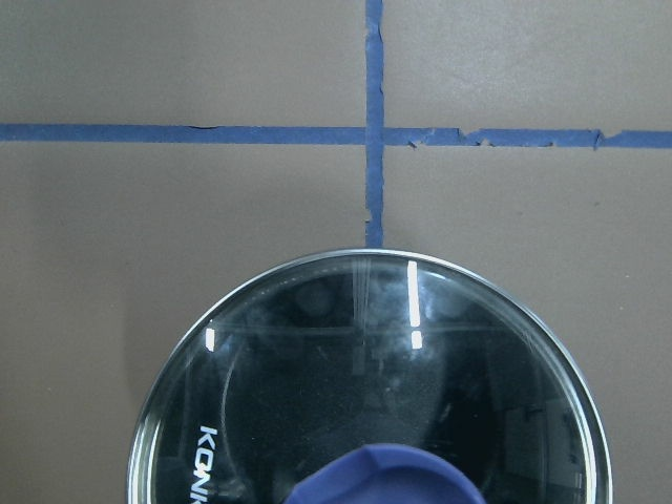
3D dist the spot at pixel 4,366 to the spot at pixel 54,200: 97 mm.
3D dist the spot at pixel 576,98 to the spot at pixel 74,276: 300 mm.
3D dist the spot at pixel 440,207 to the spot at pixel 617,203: 100 mm.
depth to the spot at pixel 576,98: 276 mm.
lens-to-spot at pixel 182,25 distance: 279 mm.
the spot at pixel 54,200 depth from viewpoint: 275 mm.
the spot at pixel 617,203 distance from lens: 274 mm.
